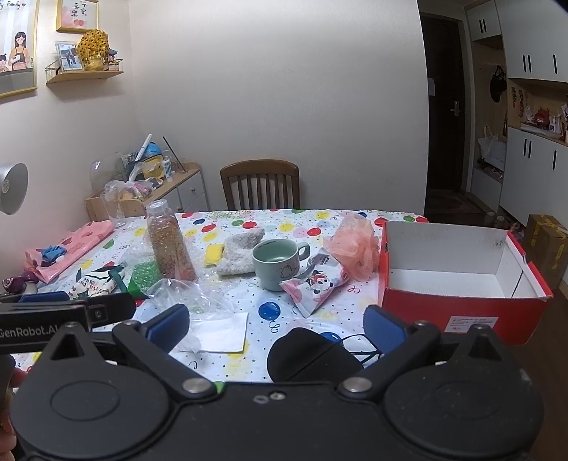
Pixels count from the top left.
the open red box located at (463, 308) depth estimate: 0.28 m.
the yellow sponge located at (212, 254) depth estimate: 0.61 m.
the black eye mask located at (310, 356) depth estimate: 0.33 m.
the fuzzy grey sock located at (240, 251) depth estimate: 0.56 m.
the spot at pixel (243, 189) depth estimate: 1.49 m.
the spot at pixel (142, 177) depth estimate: 1.15 m.
